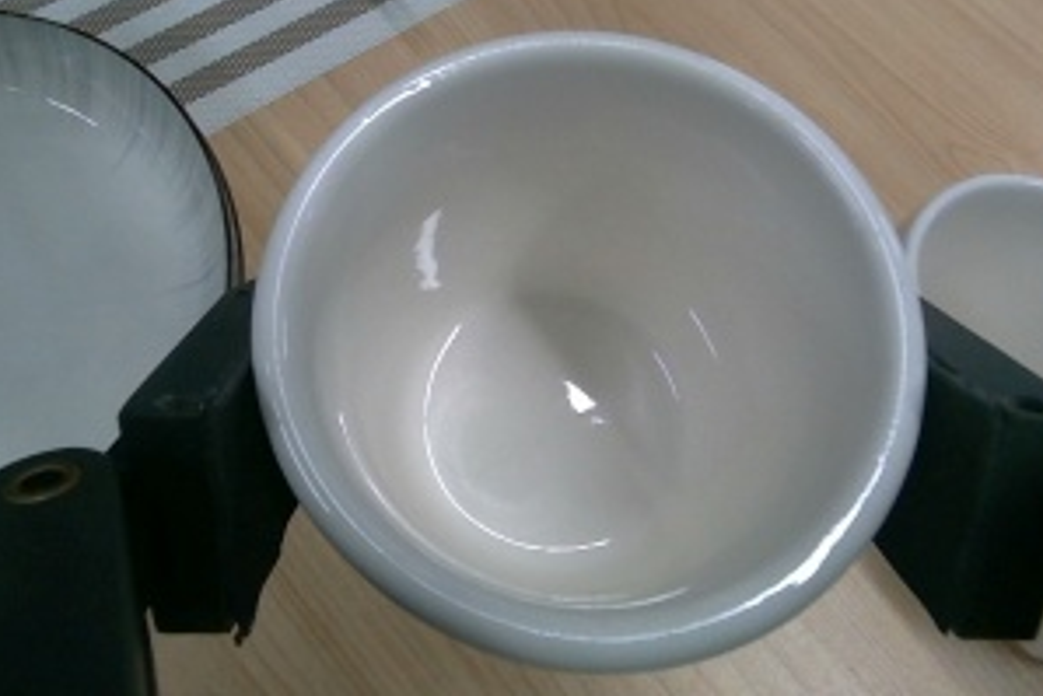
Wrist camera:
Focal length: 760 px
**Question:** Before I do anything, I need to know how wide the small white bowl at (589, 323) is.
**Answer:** About 61 millimetres, judging by the image.

